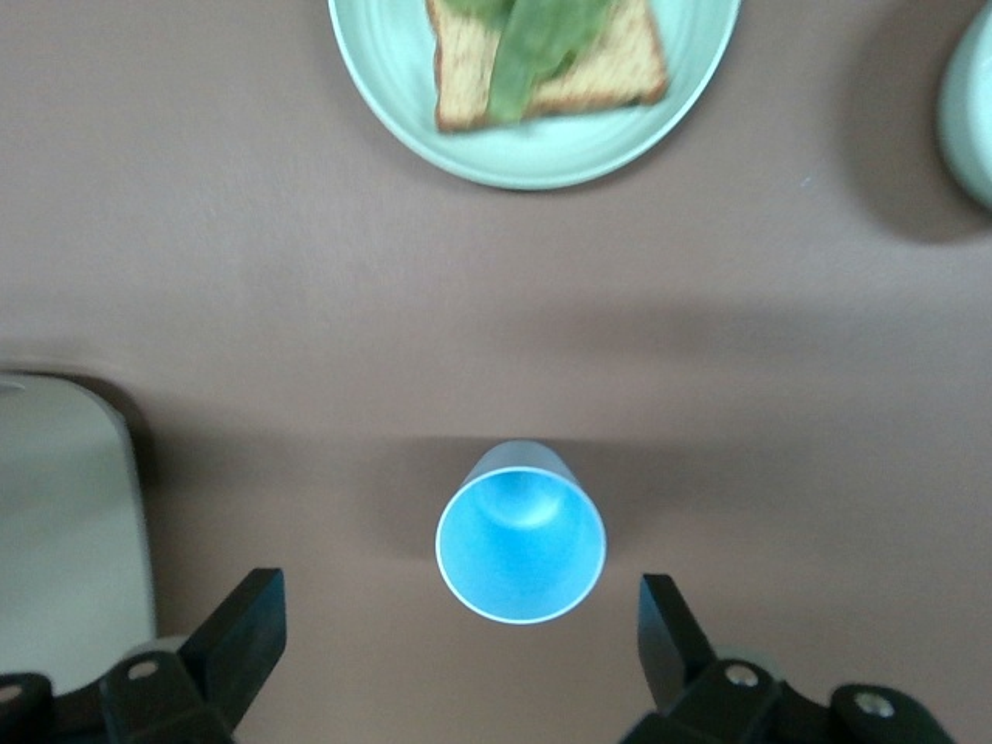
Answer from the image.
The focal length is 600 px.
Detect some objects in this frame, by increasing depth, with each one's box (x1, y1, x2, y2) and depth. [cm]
green lettuce leaf: [487, 0, 614, 124], 27.7 cm
bread slice: [426, 0, 668, 132], 29.2 cm
pale green tray: [0, 375, 155, 694], 29.6 cm
light green plate: [329, 0, 741, 189], 30.6 cm
blue plastic cup: [436, 440, 606, 625], 34.7 cm

